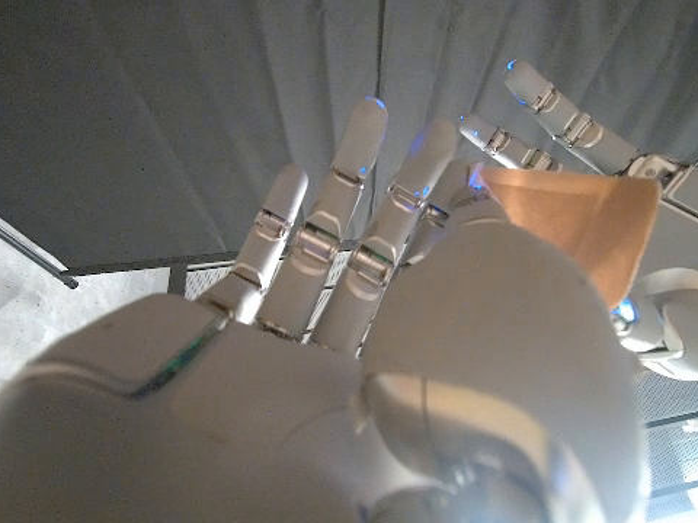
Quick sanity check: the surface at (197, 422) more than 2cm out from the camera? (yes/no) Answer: yes
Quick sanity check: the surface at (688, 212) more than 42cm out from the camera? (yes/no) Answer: no
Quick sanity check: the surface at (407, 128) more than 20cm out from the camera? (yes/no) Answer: yes
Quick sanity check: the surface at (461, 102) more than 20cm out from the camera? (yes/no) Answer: yes
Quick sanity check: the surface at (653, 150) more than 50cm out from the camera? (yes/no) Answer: yes
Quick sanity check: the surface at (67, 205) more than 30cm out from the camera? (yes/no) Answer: yes
